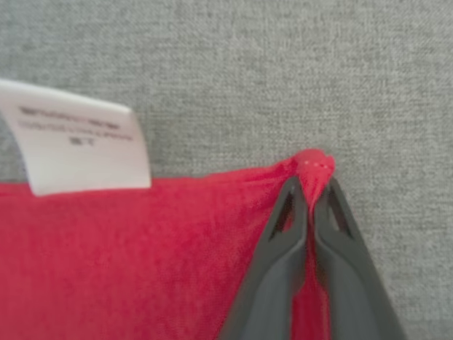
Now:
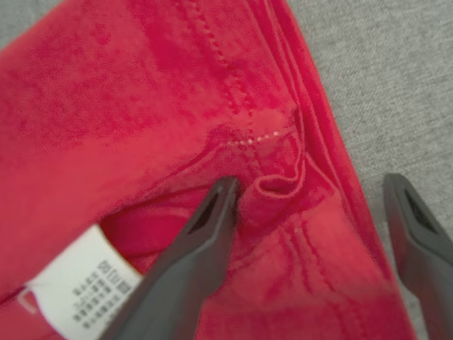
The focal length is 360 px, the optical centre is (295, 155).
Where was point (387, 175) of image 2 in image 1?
moved
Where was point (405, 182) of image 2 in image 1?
moved
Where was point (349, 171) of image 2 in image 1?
moved
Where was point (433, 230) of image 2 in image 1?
on the gripper
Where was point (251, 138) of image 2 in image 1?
moved
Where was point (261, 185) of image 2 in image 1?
moved
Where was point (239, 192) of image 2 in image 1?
moved
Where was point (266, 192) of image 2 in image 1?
moved
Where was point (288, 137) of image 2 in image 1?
moved
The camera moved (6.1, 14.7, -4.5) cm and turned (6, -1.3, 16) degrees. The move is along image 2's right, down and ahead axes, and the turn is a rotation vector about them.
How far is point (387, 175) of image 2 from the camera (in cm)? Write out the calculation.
Same point in image 1: it moved, so can't triangulate
Depth ~ 10.3 cm
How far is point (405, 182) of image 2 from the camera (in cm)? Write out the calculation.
Same point in image 1: it moved, so can't triangulate
Depth ~ 9.8 cm
